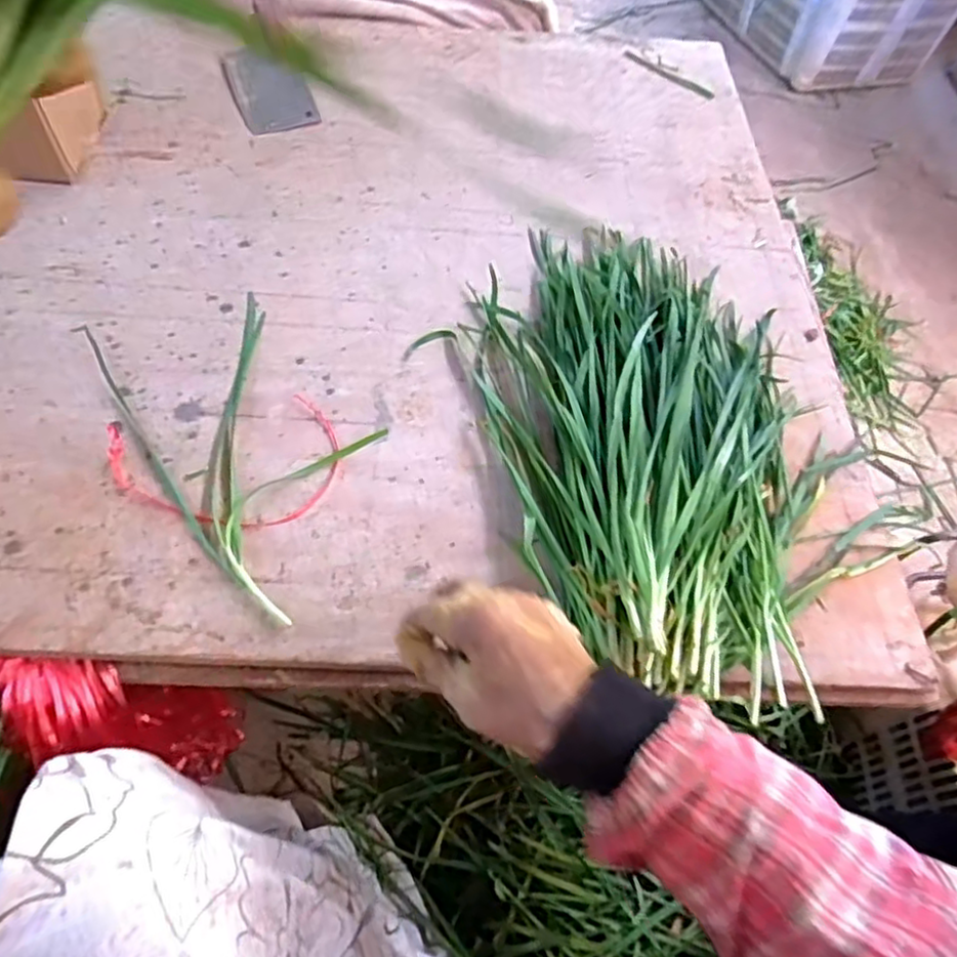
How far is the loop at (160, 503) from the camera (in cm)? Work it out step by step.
Endpoints: (112, 480), (340, 448)
Physical size ≈ 18.0 cm
Apparent size = √((340 − 112)² + (480 − 448)²) = 230 px
Focal length ≈ 680 px
Depth = focal length × physical size ÷ apparent size = 680 × 18.0 ÷ 230 = 53.2 cm
